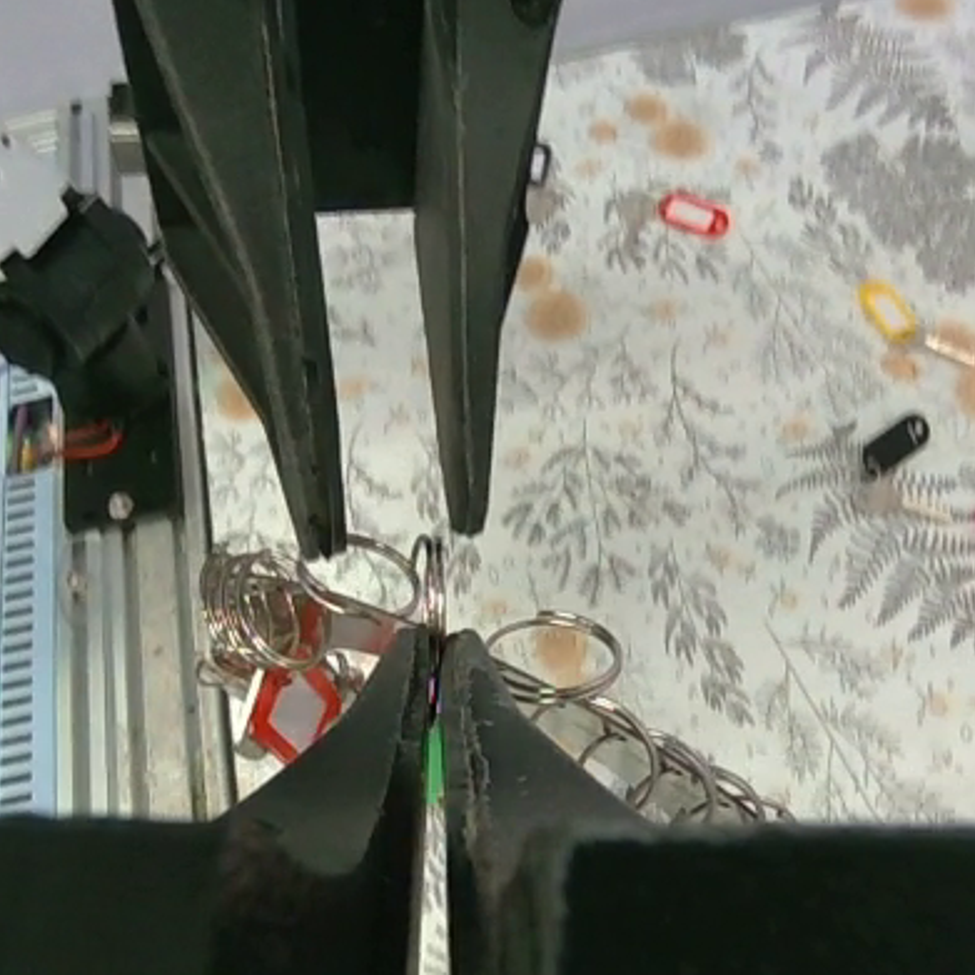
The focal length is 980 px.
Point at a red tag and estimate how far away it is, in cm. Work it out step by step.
Location: (689, 213)
Opposite edges: (662, 204), (728, 226)
Apparent size = √((728 - 662)² + (226 - 204)²) = 70 px
Real size ≈ 4.7 cm
Distance from the camera = focal length · real size / apparent size = 980 · 4.7 / 70 = 65.8 cm
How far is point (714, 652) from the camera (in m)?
0.51
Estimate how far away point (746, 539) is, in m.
0.54
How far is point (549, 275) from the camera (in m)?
0.64
